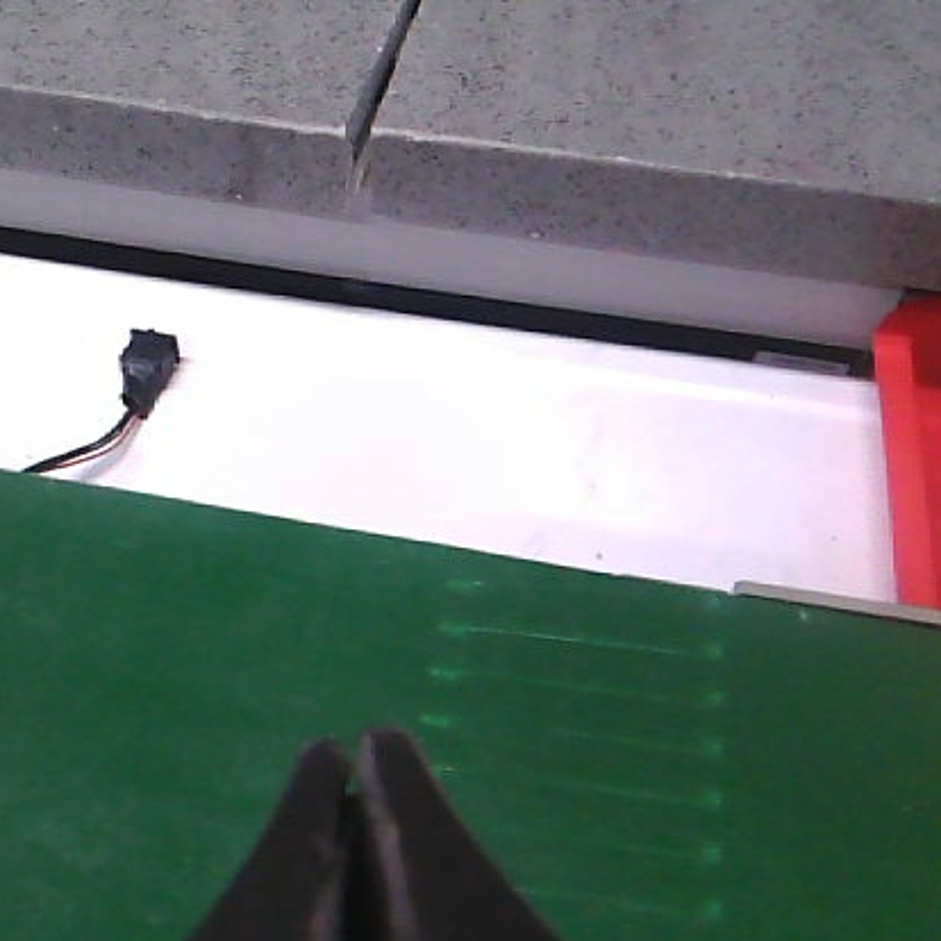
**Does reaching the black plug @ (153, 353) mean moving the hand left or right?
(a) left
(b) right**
a

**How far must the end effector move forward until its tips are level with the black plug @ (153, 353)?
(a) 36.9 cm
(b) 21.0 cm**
a

